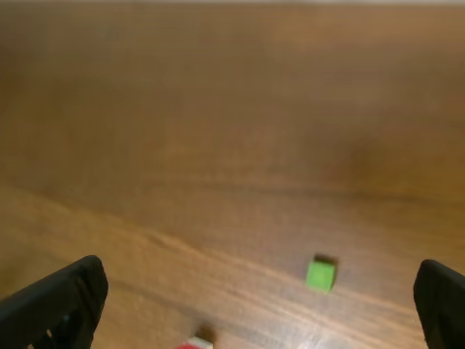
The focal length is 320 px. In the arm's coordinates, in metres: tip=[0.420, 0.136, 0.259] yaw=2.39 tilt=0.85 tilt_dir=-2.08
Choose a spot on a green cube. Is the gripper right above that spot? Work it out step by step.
Green cube: at (319, 273)
Where the gripper would land: (321, 281)
Offset right in the image: about -0.003 m
Offset up in the image: about 0.009 m
Image right, in the arm's axes = (cos(yaw), sin(yaw)) = (cos(2.39), sin(2.39)) = (-0.731, 0.683)
Image up, in the arm's axes = (-sin(yaw), cos(yaw)) = (-0.683, -0.731)
Move = offset right * image right + offset up * image up = -0.003 * (-0.731, 0.683) + 0.009 * (-0.683, -0.731) = (-0.004, -0.009) m
New position = tip + move = (0.420, 0.136) + (-0.004, -0.009) = (0.416, 0.127) m
Length of the move = sqrt((-0.004)^2 + (-0.009)^2) = 0.010 m
Lined up (within 0.02 m)? 0.010 < 0.02, so yes
